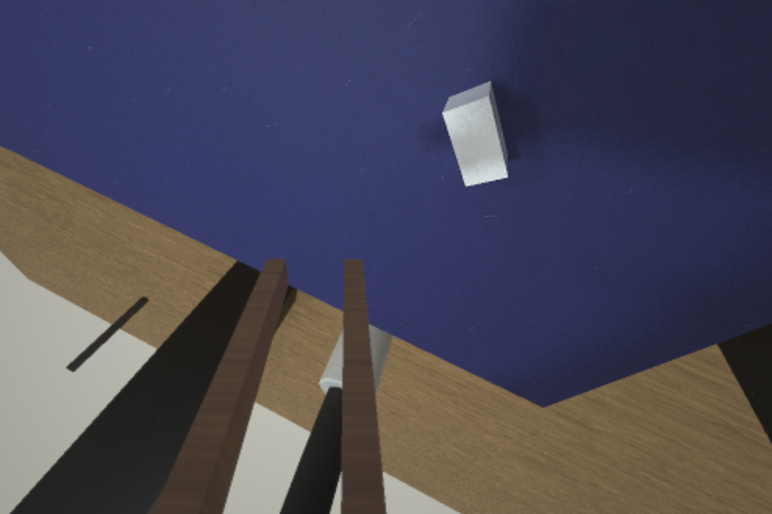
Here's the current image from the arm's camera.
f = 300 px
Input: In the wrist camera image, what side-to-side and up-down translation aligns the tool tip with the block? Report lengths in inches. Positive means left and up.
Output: (-3.0, 1.4)
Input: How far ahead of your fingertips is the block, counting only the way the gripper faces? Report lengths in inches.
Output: 2.7
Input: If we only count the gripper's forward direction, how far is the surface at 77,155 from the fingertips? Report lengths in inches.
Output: 10.6
